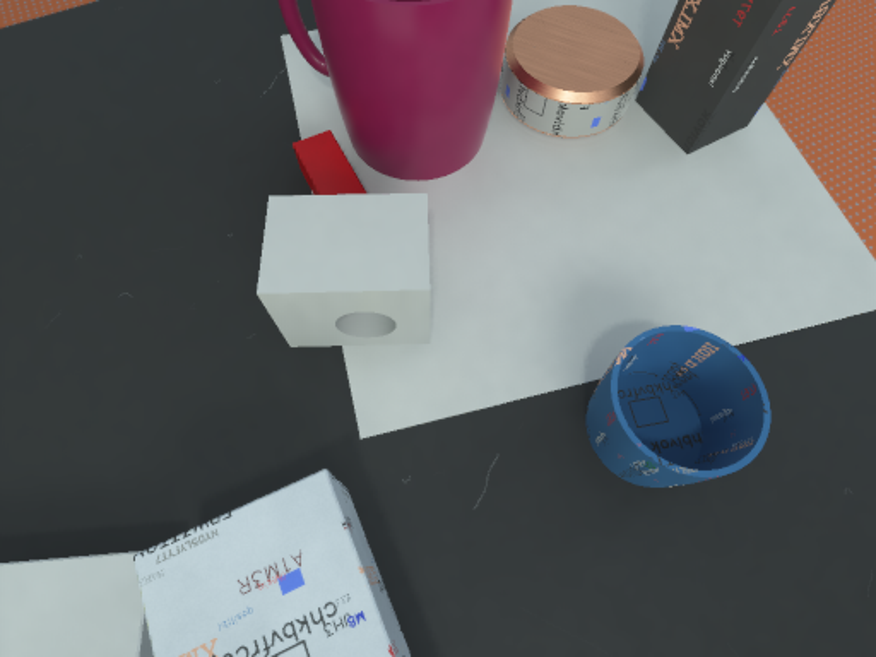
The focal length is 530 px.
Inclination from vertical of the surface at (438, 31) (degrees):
0 degrees
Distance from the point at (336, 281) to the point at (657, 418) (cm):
17 cm
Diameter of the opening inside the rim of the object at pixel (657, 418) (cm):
6 cm
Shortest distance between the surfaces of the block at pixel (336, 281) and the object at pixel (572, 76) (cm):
12 cm
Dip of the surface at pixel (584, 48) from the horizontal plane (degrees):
0 degrees
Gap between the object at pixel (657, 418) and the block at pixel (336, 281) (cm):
8 cm
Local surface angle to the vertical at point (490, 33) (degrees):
1 degree
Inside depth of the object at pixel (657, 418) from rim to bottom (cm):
5 cm
